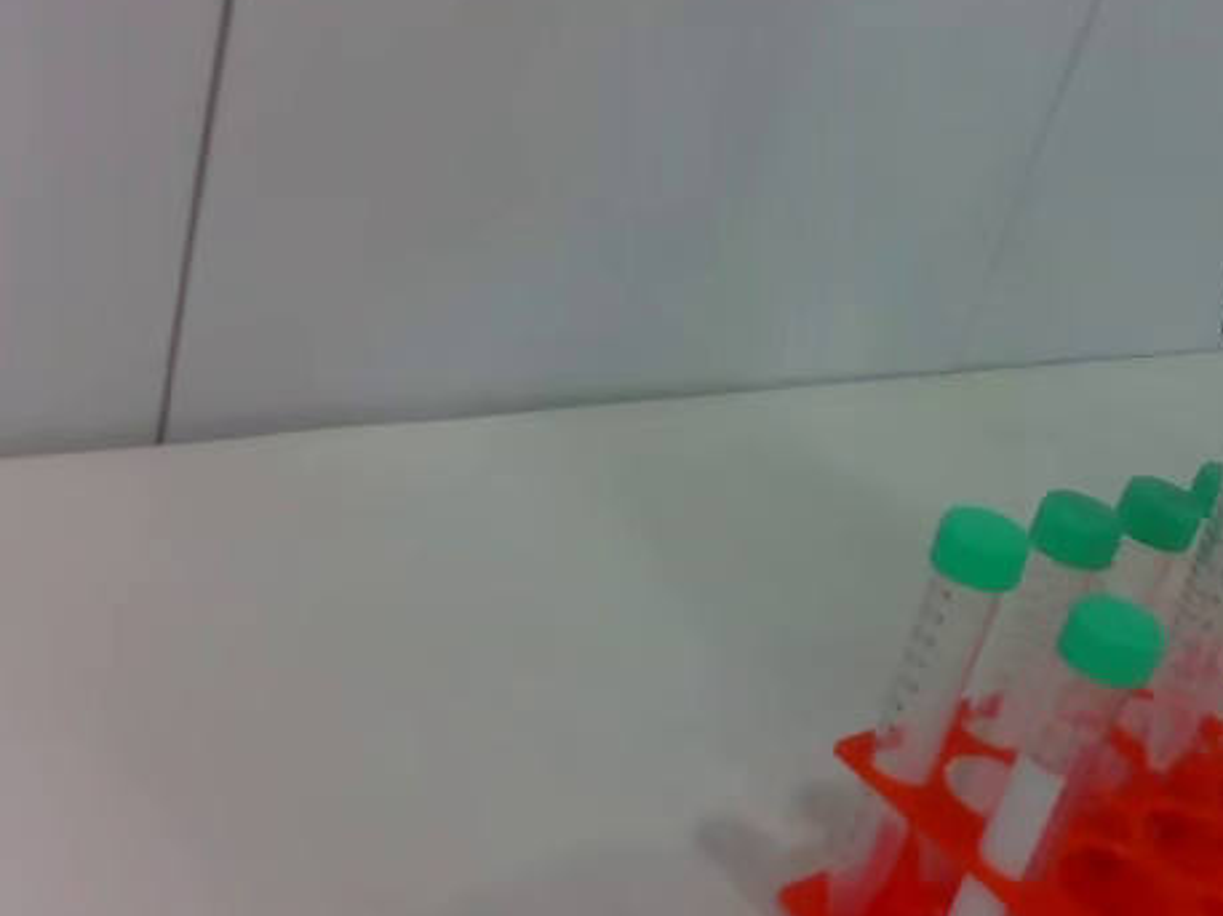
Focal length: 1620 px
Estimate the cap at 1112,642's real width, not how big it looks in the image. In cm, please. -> Looks like 2.0 centimeters.
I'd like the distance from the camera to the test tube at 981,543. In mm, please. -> 349 millimeters from the camera.
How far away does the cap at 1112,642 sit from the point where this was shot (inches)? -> The camera is 13.0 inches from the cap at 1112,642.
